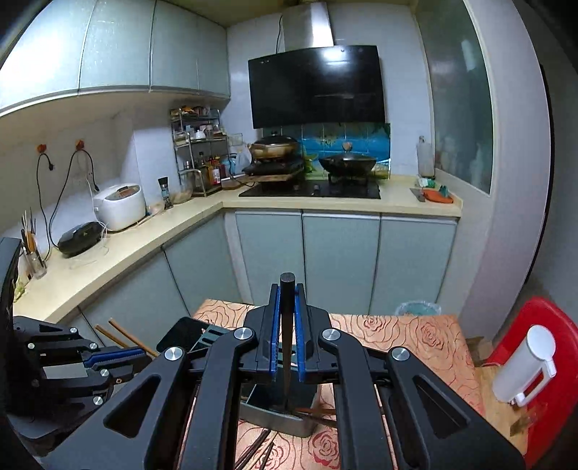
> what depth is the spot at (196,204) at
Around 114.9 cm
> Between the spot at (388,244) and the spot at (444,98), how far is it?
Around 88.5 cm
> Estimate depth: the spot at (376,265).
Around 102.4 cm
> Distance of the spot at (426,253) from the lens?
Around 90.7 cm
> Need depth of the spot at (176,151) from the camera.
Around 124.7 cm
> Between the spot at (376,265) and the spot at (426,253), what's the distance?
Around 25.8 cm
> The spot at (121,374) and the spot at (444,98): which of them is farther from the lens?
The spot at (444,98)
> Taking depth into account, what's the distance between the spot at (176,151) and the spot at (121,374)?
Around 144.4 cm
